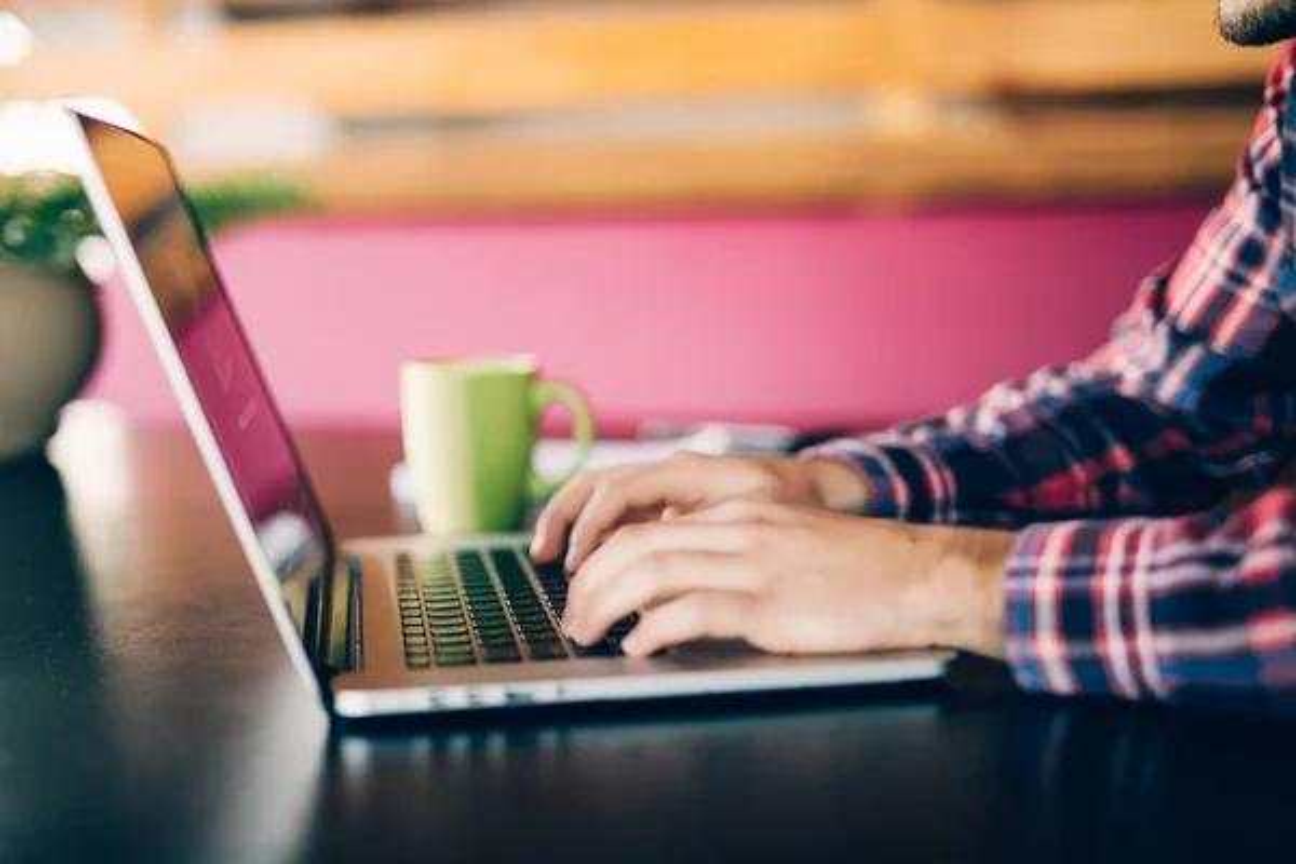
(1) How far away does the green mug sit from the point where this was shot in cm? Tell me briefly.
Solution: 106.1 cm.
(2) distance camera the laptop keyboard
I need it in cm. Tell me briefly.
Solution: About 84.6 cm from the camera.
(3) Farther one, the spot at pixel x=999, y=573 or the spot at pixel x=1124, y=405? Tell me briefly.
Solution: Farther: the spot at pixel x=1124, y=405
(4) What's the distance to the spot at pixel x=841, y=592 from the camera position in cm? Tell me briefly.
Solution: I'd estimate 79.2 cm.
(5) What's the range from the camera to the spot at pixel x=996, y=662 in cm? Tell me briefly.
Solution: The camera is 81.0 cm from the spot at pixel x=996, y=662.
